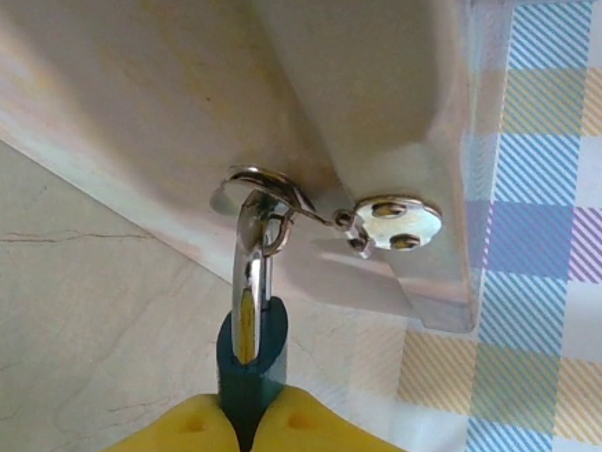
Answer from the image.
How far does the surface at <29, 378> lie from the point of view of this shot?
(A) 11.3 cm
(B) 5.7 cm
A
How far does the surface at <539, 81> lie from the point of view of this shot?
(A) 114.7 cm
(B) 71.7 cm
B
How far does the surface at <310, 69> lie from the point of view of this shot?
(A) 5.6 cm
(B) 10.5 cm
A
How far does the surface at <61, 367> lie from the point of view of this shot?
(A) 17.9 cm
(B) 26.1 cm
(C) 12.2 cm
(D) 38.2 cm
C
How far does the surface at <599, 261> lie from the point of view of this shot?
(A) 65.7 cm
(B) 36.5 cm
A
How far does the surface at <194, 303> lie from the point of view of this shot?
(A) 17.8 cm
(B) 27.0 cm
A
